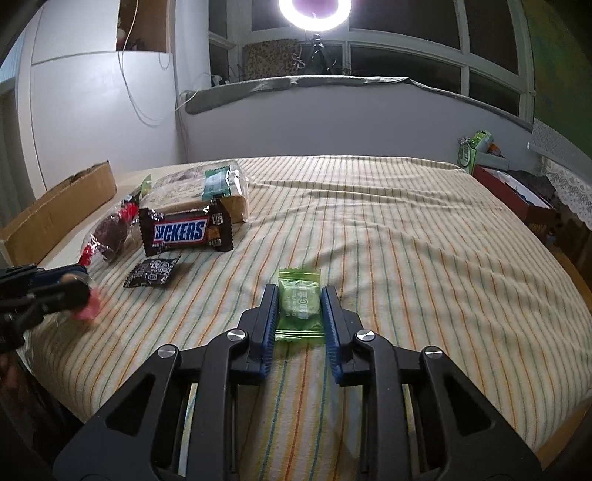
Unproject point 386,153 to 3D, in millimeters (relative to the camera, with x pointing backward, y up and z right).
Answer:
(-724, 285, 318)

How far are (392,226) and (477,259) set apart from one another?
0.261 ft

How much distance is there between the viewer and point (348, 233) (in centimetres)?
17.6

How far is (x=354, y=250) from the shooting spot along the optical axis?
0.16 m

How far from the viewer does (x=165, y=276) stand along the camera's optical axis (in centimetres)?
13.2

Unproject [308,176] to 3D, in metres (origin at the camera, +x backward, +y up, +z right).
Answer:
(-0.290, 0.075, 0.016)

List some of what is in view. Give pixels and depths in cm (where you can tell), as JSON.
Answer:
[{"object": "green packet", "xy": [299, 306], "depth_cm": 11.5}, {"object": "large clear bag", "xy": [196, 192]}, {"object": "small black sachet", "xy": [153, 273], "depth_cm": 13.3}]

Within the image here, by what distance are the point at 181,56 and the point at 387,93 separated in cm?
80.2

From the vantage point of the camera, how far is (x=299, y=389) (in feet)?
0.27

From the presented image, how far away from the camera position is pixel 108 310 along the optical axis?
0.11 meters

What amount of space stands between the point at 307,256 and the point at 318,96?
684 millimetres

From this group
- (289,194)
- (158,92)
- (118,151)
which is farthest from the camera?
(158,92)

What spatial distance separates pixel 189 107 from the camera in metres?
0.70

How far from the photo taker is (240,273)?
14.5 cm

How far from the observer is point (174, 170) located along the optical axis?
0.38 meters

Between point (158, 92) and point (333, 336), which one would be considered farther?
point (158, 92)

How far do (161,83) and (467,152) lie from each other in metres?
1.13

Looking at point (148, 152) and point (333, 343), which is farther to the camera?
point (148, 152)
